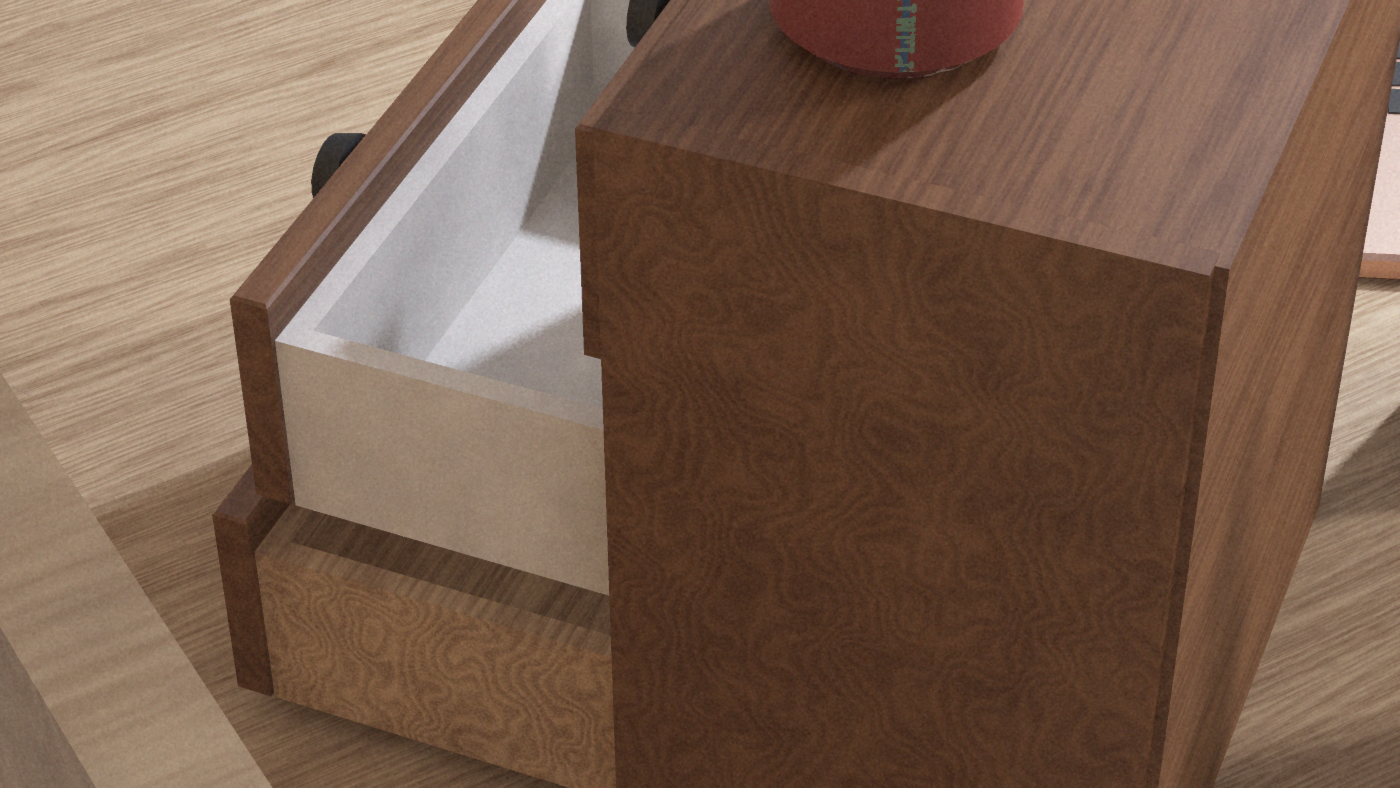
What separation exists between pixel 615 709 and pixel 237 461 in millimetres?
241

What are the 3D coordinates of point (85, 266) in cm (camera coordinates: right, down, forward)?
(-23.2, -4.8, 115.9)

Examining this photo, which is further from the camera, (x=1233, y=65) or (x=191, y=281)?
(x=191, y=281)

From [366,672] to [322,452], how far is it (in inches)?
3.54

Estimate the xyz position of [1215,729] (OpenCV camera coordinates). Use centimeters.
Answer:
(15.5, 10.1, 92.5)

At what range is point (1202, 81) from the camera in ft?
2.52

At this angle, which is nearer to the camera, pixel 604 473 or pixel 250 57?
pixel 604 473

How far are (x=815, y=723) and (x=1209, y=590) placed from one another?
117 mm

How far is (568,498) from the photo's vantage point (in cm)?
86.6

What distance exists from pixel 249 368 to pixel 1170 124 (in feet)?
0.93

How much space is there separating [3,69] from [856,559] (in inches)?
22.80

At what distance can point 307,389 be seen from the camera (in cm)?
88.0

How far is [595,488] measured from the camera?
85.9cm

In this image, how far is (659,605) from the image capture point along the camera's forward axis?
855 millimetres

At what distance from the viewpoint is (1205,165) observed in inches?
29.22

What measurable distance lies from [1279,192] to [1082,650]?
0.431 ft

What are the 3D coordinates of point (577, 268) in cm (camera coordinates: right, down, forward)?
(-4.0, -4.1, 99.4)

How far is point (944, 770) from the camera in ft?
2.79

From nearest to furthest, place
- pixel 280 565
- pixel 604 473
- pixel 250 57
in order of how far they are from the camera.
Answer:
1. pixel 604 473
2. pixel 280 565
3. pixel 250 57

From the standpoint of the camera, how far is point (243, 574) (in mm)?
942

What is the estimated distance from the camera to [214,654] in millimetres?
1005

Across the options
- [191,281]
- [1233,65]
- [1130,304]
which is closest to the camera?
[1130,304]

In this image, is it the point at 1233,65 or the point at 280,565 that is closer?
the point at 1233,65
